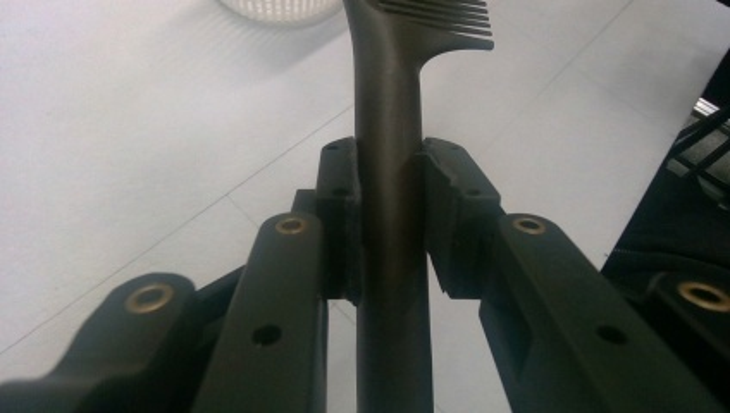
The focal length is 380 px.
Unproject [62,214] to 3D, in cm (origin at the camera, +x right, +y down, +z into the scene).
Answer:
(-16.8, 0.4, 20.5)

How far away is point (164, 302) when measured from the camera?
0.198 ft

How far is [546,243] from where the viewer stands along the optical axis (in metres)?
0.07

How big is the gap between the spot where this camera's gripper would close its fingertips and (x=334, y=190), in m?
0.03

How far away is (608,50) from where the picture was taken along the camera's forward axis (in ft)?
1.18

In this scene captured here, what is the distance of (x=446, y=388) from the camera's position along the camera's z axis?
0.20 metres

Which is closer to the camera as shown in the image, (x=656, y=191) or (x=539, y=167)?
(x=539, y=167)

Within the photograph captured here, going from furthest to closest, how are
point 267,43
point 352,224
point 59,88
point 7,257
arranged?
1. point 267,43
2. point 59,88
3. point 7,257
4. point 352,224

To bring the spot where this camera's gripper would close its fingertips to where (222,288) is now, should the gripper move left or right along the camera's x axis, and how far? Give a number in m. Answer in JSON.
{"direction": "left", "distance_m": 0.032}

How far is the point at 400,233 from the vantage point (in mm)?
98

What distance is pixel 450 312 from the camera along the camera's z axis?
21.4 cm

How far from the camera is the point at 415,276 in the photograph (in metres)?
0.10

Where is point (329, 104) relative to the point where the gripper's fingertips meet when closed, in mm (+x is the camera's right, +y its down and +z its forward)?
(-30, -70, 163)

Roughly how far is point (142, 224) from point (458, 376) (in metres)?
0.19

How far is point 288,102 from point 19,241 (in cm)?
17.3

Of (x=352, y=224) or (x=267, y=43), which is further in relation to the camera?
(x=267, y=43)

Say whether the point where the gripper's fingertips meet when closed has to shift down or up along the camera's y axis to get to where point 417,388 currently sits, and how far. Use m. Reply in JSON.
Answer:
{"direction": "down", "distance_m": 0.050}

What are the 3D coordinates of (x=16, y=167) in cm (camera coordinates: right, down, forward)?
(-20.1, -2.3, 21.3)

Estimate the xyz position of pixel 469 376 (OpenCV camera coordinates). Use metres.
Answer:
(0.056, 0.091, 0.200)

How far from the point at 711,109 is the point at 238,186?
4.426ft

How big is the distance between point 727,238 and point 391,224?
0.32 m

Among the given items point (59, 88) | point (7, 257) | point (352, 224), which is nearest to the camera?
point (352, 224)

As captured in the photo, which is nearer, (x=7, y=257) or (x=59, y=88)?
(x=7, y=257)

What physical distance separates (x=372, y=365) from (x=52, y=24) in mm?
330

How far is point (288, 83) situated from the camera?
0.900 ft

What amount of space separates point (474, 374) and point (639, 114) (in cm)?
27.6

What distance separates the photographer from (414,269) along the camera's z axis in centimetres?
9.7
